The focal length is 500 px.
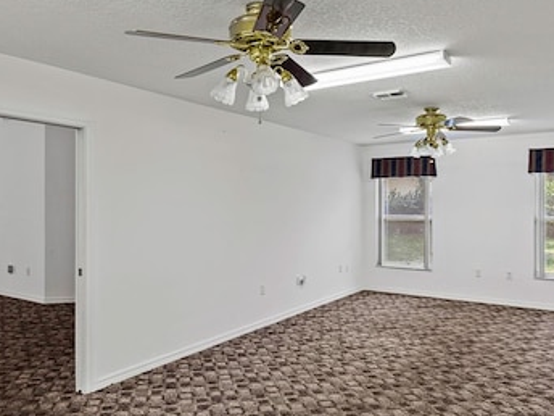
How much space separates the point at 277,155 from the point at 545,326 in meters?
3.70

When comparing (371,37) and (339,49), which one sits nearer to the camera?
(339,49)

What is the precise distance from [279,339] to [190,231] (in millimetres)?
1535

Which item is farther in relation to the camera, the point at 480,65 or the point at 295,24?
the point at 480,65

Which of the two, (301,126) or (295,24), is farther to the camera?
(301,126)

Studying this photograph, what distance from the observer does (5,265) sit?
296 inches

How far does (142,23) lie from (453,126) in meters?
3.51

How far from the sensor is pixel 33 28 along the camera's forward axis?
2.69 meters

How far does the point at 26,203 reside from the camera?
7.28 metres

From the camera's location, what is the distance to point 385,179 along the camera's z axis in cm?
808

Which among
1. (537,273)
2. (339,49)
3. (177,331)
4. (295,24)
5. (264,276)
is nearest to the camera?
(339,49)

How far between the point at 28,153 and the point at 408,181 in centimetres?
582

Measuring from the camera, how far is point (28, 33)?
2.77 meters

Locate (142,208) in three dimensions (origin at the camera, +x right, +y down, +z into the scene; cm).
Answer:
(-114, 1, 417)

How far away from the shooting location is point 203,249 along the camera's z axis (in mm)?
4824

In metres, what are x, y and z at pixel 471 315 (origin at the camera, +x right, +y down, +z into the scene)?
(2.47, 1.36, 6.39)

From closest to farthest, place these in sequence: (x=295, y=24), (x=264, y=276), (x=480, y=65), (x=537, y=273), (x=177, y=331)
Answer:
1. (x=295, y=24)
2. (x=480, y=65)
3. (x=177, y=331)
4. (x=264, y=276)
5. (x=537, y=273)

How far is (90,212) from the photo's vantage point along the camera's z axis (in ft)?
12.2

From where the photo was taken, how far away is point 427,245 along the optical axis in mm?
7661

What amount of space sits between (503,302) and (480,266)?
56 centimetres

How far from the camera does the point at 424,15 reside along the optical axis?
2.50 metres

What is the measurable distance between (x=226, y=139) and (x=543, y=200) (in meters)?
4.53

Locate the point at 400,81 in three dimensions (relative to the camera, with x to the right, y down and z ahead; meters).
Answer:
(0.93, -0.96, 3.79)
